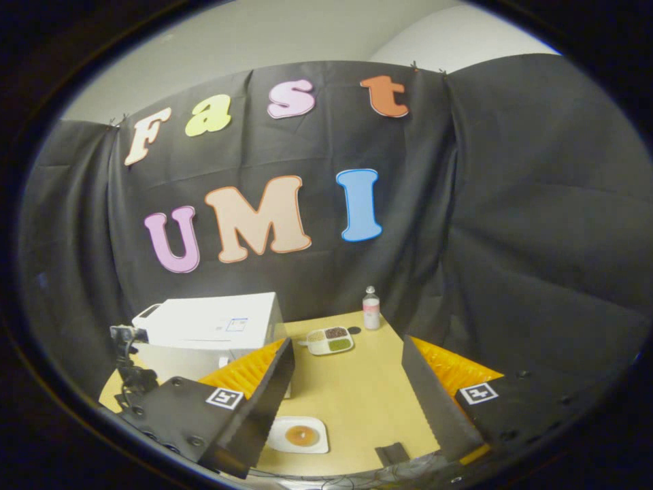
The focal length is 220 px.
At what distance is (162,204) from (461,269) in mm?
1254

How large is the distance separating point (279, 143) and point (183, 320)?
0.730 m

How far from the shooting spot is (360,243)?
817 mm

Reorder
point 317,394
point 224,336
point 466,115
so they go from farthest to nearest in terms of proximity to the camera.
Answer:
point 466,115 → point 317,394 → point 224,336

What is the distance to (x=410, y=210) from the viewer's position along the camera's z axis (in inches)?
30.86

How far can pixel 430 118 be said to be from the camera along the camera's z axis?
2.363ft

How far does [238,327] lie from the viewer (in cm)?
44.1

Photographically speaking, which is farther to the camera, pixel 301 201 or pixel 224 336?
pixel 301 201

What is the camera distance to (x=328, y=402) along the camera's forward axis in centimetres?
41.5

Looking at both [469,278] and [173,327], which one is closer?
[173,327]

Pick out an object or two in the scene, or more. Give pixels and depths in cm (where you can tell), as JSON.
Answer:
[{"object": "small bottle", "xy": [371, 308], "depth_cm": 69.3}, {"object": "white toaster", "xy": [222, 322], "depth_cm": 46.4}, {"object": "small dark block", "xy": [392, 454]}]

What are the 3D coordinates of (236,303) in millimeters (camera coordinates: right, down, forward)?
(-264, 188, 570)

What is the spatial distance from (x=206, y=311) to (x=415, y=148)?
99.4 cm

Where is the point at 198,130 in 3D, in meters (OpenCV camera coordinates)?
(-0.539, -0.535, 0.660)

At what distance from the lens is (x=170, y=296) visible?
738 mm

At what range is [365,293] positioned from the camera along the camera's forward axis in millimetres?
845

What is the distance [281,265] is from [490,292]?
790 mm

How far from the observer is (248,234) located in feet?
2.459
